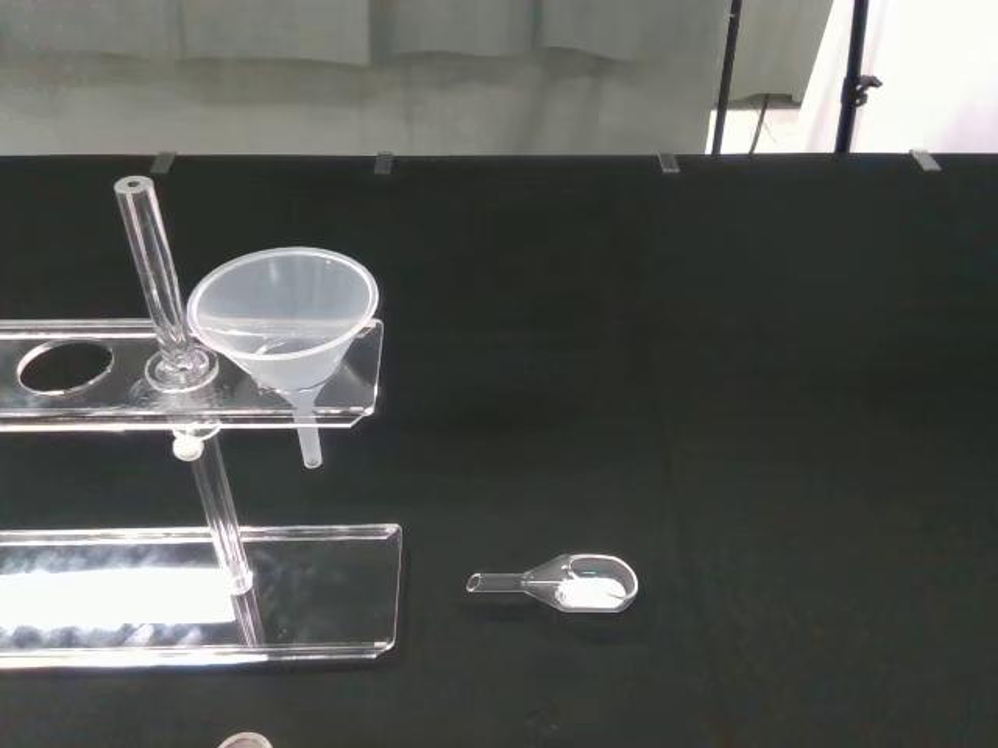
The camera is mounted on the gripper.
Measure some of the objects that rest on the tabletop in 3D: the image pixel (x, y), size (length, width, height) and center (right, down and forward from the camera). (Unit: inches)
clear glass scoop: [582, 582]; [4.1, 1.1, 0.7]; [1.3, 5.2, 23.4] in

